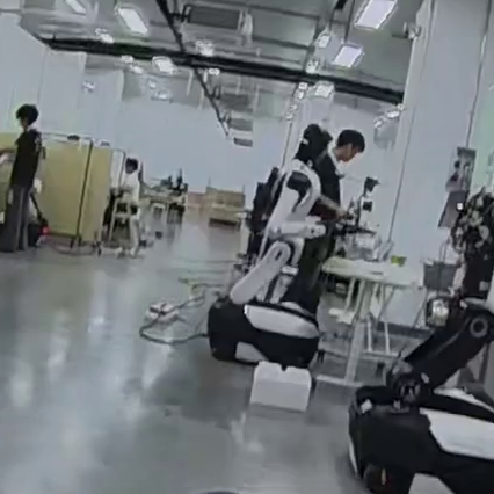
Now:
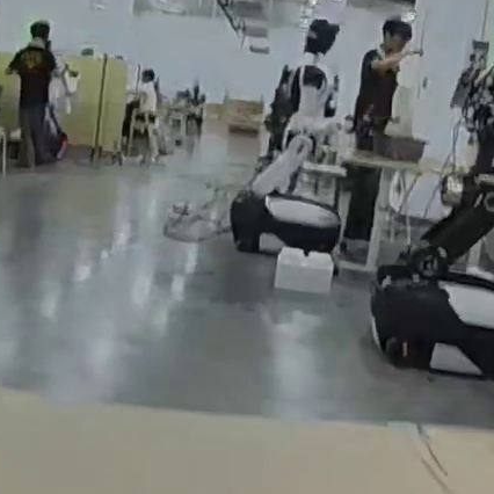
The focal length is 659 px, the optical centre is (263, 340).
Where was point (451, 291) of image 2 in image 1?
[433, 418]
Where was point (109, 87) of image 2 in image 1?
[93, 175]
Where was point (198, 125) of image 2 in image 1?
[180, 215]
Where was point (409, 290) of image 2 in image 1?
[390, 417]
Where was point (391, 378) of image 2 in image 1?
out of view
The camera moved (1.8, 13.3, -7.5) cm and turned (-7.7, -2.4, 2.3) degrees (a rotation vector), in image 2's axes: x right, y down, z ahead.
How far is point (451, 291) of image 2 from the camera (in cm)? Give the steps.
Same point in image 1: (433, 418)
Lens distortion: too large to triangulate
Estimated depth ≈ 257.2 cm
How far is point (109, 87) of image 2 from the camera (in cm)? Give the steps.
Same point in image 1: (93, 175)
Lens distortion: too large to triangulate
Estimated depth ≈ 688.4 cm
